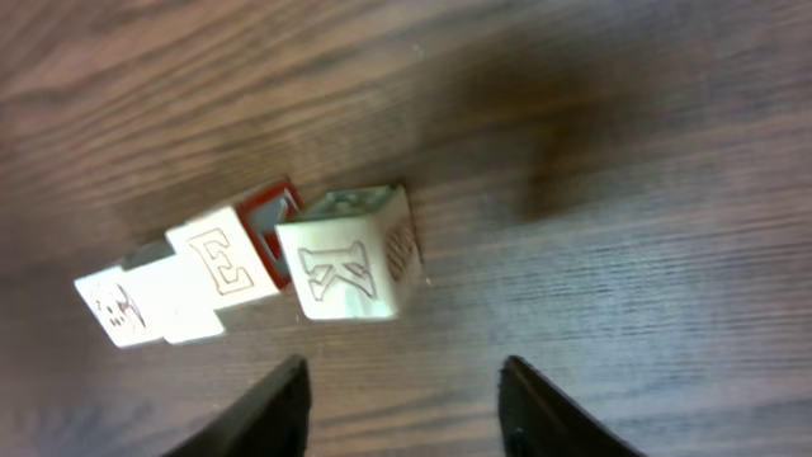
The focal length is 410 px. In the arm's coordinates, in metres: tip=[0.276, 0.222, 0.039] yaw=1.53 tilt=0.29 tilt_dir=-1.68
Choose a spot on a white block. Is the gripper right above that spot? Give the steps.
White block: pixel (348, 239)
Spot straight below the gripper: (443, 276)
Gap right in the image ≈ -0.019 m
Gap up in the image ≈ 0.025 m
Image right, in the arm's axes = (cos(yaw), sin(yaw)) = (cos(1.53), sin(1.53)) = (0.041, 0.999)
Image up, in the arm's axes = (-sin(yaw), cos(yaw)) = (-0.999, 0.041)
Move = gap right × image right + gap up × image up = -0.019 × (0.041, 0.999) + 0.025 × (-0.999, 0.041) = (-0.026, -0.018) m
Target = tip + move = (0.276, 0.222) + (-0.026, -0.018) = (0.250, 0.204) m
Distance to move = √((-0.026)² + (-0.018)²) = 0.032 m
Lined up (within 0.02 m)? 0.032 ≥ 0.02, so no
